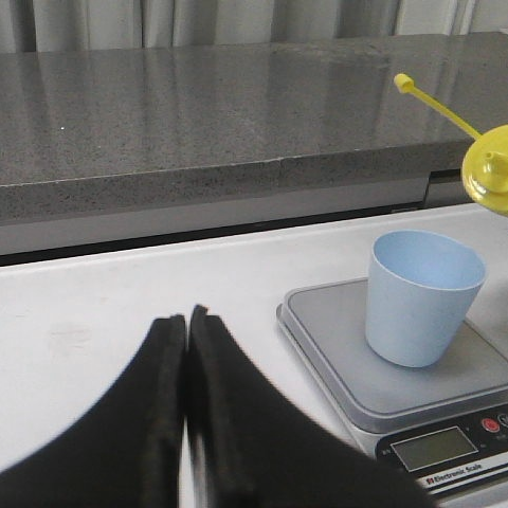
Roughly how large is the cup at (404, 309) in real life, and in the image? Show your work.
Physical size: about 10.0 cm
Edges: (382, 355), (442, 235)
Size in pixels = sqrt((442 - 382)^2 + (355 - 235)^2) = 134 px
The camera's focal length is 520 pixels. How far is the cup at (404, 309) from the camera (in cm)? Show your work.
Distance from the camera = focal length * physical size / size in pixels = 520 * 10.0 / 134 = 38.8 cm
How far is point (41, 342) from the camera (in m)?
0.464
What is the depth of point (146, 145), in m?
0.614
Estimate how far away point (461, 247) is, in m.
0.379
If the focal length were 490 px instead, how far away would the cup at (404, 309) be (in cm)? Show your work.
Distance from the camera = focal length * physical size / size in pixels = 490 * 10.0 / 134 = 36.6 cm
